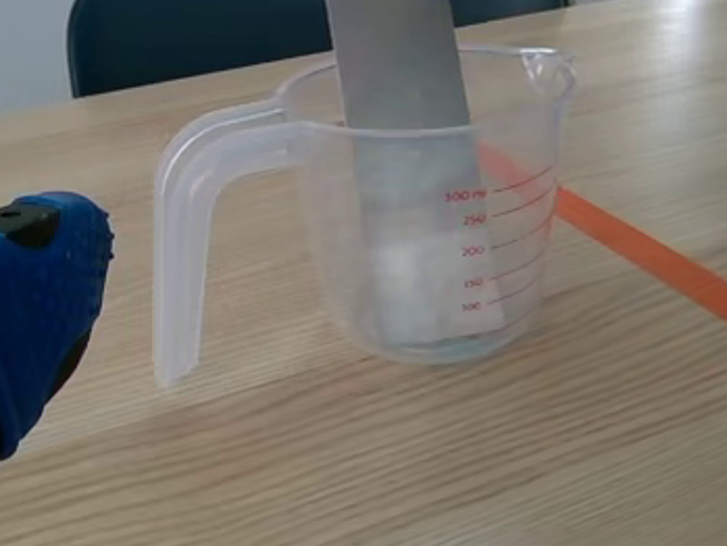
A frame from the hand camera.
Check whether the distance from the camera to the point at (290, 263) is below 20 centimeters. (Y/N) N.
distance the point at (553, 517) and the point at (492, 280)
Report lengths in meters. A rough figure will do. About 0.07 meters.
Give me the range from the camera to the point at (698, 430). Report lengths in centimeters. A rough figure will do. About 23 centimeters.
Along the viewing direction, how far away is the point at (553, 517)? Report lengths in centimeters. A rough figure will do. About 21 centimeters.
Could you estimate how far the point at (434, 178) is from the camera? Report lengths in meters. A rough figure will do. About 0.22 meters.
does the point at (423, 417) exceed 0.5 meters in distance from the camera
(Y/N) N.
